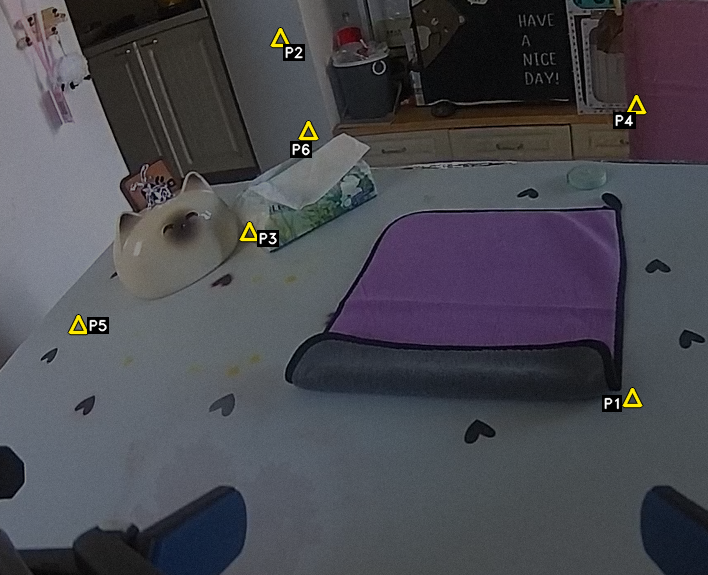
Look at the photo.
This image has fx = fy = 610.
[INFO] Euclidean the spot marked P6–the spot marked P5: 1987 mm.
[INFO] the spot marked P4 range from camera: 1811 mm.
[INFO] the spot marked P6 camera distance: 2648 mm.
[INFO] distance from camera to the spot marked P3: 831 mm.
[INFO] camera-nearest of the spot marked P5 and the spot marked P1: The spot marked P1.
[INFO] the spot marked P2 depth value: 2401 mm.
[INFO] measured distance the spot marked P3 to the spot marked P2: 1852 mm.
